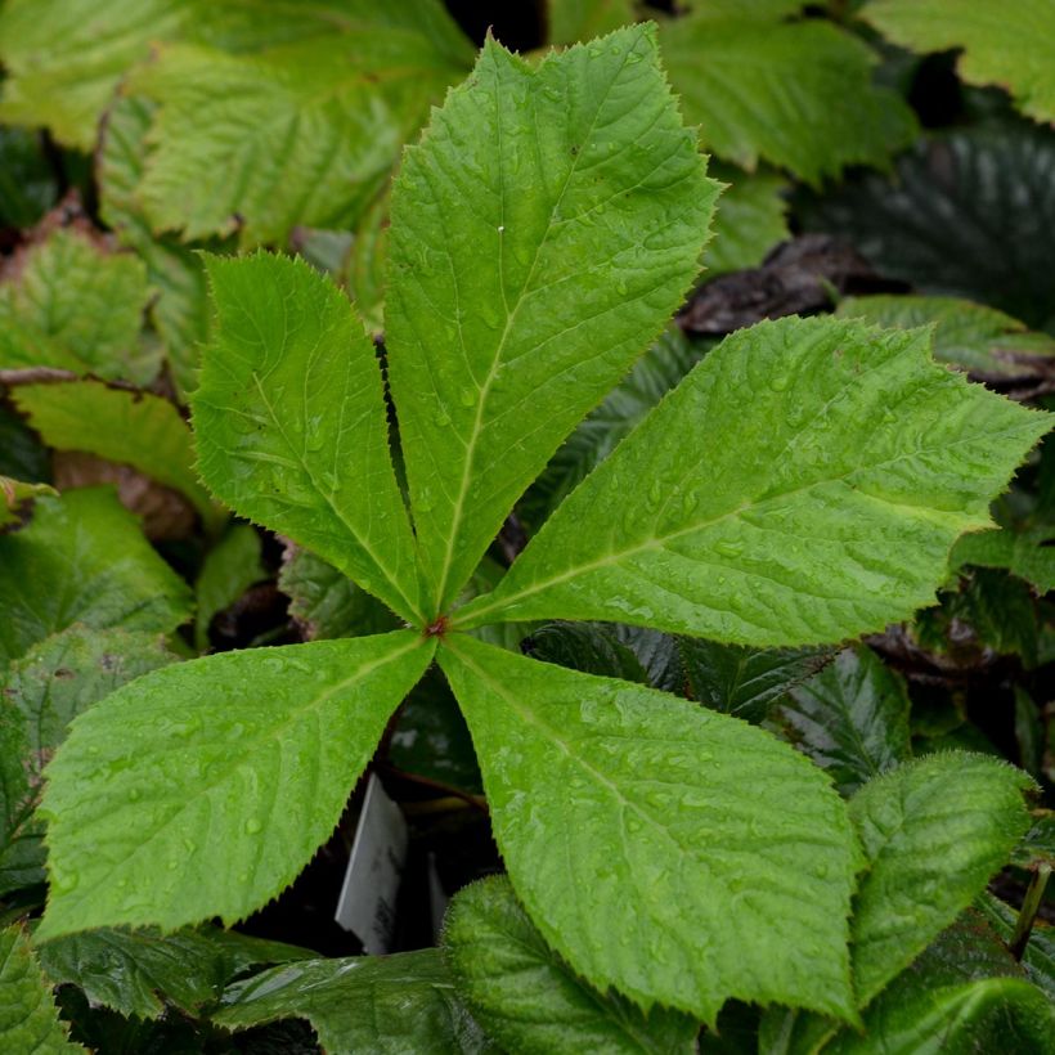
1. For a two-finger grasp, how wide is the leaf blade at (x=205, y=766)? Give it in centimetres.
7.4 cm
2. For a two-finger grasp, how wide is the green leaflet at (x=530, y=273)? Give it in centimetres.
9.4 cm
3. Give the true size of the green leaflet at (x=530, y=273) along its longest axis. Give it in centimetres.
20.0 cm
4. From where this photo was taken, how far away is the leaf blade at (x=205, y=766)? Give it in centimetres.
52.4 cm
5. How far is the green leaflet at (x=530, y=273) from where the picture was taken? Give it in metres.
0.575 m
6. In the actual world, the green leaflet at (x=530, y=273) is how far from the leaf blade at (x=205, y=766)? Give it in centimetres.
18.9 cm
